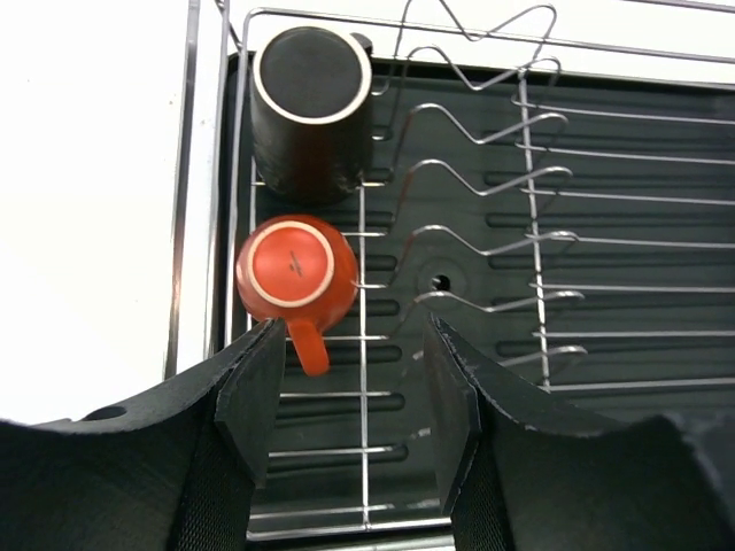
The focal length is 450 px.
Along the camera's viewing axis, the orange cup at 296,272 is 19.7 centimeters out.
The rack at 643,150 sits 32.6 centimeters from the camera.
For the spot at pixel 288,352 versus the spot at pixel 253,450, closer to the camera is the spot at pixel 253,450.
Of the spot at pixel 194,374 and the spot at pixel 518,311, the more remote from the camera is the spot at pixel 518,311.
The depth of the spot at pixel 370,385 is 27.4 centimeters.
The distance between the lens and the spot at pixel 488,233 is 30.8 centimeters.
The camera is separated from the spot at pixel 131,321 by 28.7 centimeters.
